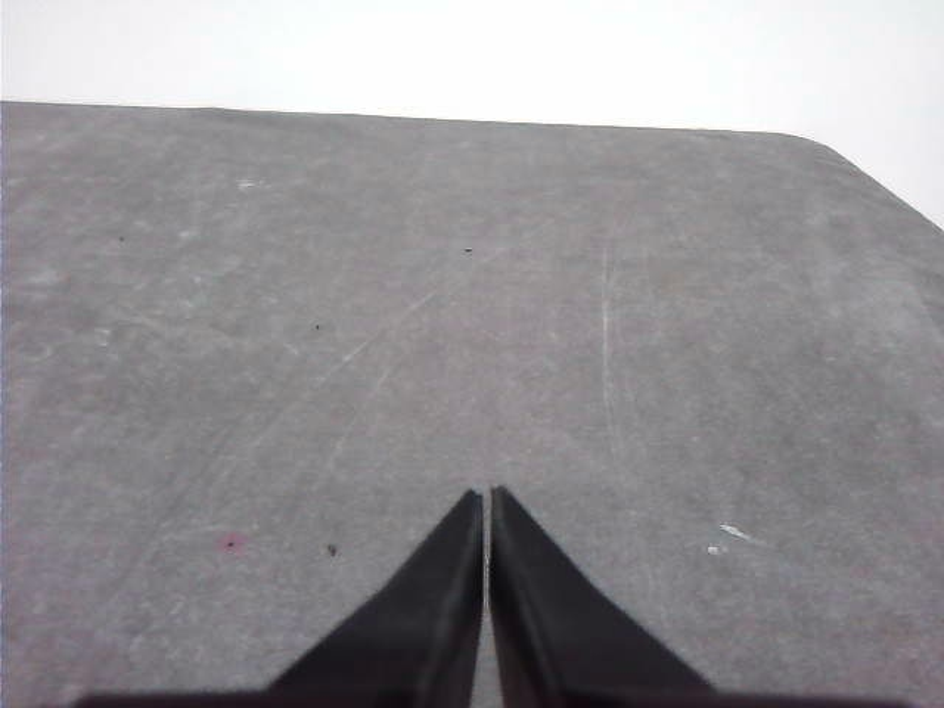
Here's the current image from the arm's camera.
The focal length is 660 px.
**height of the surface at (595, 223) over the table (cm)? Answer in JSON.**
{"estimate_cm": 0.0}

